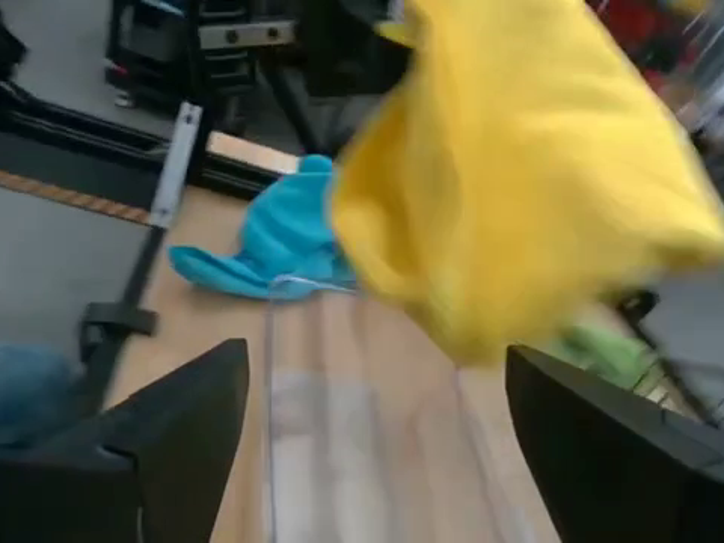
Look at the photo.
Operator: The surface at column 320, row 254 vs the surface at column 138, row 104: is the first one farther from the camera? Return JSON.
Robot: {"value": false}
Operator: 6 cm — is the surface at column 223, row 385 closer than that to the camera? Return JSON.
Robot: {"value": false}
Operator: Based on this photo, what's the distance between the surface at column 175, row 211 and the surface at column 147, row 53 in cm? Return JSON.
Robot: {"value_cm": 204.6}
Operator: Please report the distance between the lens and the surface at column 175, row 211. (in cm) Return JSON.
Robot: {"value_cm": 56.8}
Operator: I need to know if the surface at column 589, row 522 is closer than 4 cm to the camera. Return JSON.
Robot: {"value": false}
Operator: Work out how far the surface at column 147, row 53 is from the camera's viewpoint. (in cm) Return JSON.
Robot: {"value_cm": 220.8}
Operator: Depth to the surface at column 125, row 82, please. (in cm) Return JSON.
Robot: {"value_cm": 225.5}
